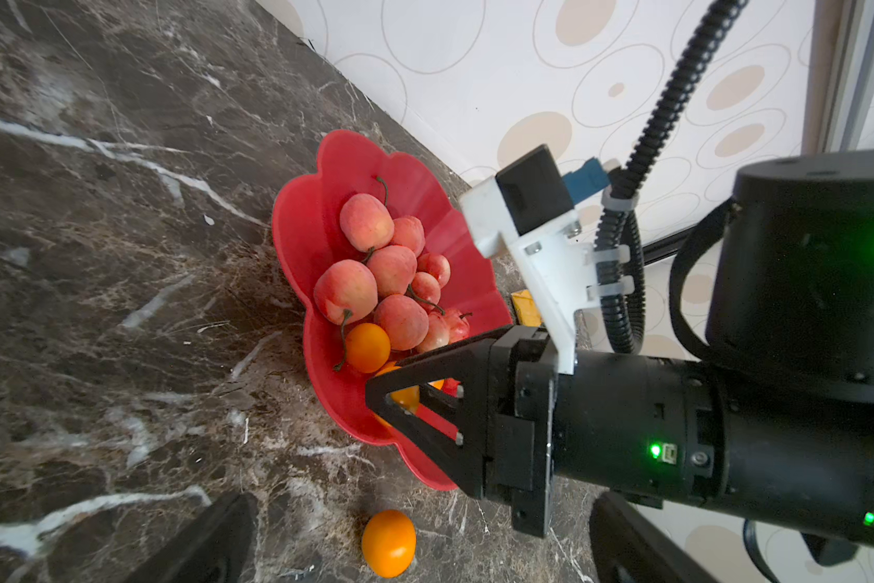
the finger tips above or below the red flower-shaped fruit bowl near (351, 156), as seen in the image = below
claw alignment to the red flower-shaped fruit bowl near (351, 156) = left by 2.0 inches and up by 2.6 inches
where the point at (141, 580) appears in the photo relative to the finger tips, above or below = below
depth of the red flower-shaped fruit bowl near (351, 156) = 10.4 inches
